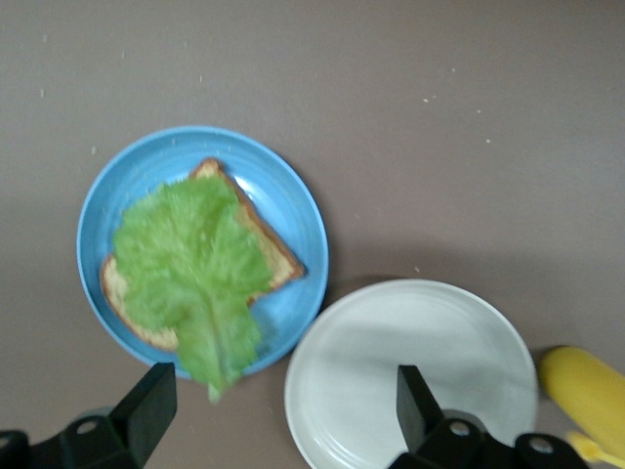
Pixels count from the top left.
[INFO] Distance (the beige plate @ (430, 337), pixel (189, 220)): 21.3 cm
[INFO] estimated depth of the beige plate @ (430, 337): 31.2 cm
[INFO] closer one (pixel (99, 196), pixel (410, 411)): pixel (410, 411)
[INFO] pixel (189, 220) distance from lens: 27.6 cm
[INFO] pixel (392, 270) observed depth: 31.3 cm
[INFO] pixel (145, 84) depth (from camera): 30.4 cm
